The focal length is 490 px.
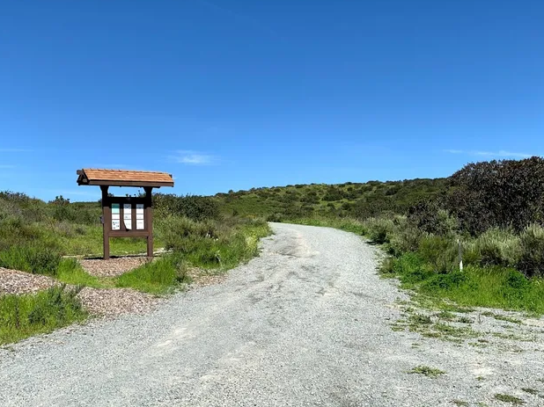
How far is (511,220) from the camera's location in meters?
16.6

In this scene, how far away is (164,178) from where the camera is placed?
1604cm

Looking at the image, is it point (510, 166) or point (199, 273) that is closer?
point (199, 273)

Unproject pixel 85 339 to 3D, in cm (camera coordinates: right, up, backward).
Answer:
(-271, -199, -717)

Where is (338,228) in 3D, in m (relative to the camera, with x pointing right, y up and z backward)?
(4.48, -1.74, -33.22)

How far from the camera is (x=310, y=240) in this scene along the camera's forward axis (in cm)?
2391

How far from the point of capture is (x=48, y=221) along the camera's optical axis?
23790 millimetres

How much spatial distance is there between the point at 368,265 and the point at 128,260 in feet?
25.5

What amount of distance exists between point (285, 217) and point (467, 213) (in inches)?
1169

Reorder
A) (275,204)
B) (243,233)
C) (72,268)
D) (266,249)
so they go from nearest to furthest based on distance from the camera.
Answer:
(72,268), (266,249), (243,233), (275,204)

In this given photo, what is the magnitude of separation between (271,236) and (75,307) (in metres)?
18.0

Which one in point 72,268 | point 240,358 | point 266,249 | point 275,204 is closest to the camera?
point 240,358

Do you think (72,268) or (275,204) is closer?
(72,268)

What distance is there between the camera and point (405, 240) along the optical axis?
18.6 m

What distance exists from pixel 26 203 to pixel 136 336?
25342 mm

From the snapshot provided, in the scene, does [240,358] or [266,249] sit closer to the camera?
[240,358]

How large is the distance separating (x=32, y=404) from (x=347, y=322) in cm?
520

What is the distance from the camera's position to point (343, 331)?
7728 millimetres

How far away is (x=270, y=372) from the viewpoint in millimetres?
5598

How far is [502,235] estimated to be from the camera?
15030 mm

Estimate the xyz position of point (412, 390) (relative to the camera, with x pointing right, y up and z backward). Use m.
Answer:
(1.44, -1.92, -4.97)

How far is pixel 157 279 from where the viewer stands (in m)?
12.3

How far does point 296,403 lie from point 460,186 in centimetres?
1763
